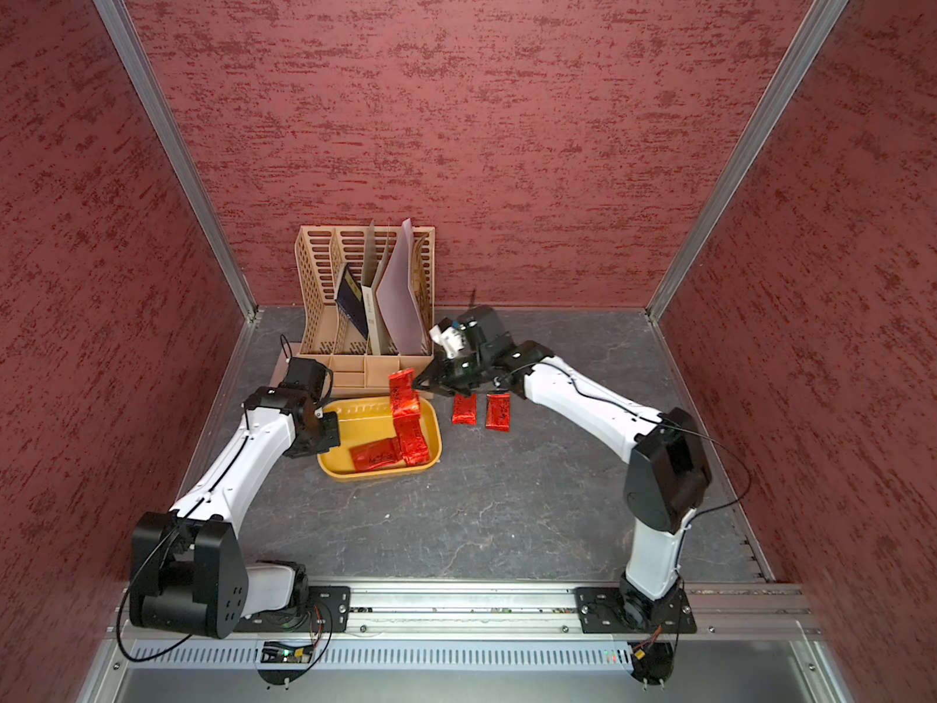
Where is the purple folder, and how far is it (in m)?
(396, 297), 0.967 m
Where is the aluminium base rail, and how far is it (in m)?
(461, 645), 0.744 m
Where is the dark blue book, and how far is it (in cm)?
(350, 297), 101.6 cm
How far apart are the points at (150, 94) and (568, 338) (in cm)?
108.4
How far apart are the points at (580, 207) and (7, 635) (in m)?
1.250
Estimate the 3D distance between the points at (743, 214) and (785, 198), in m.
0.111
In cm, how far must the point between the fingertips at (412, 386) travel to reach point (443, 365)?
10.5
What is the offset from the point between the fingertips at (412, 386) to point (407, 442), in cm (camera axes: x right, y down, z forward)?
-1.3, 12.3, 6.7
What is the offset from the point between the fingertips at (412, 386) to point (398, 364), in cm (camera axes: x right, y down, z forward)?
-4.2, -3.7, 17.2
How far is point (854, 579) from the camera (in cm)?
67.9
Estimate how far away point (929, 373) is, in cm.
57.9
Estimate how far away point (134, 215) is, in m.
0.796
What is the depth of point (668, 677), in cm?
69.8
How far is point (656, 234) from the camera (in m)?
1.080
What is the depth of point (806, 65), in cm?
76.6
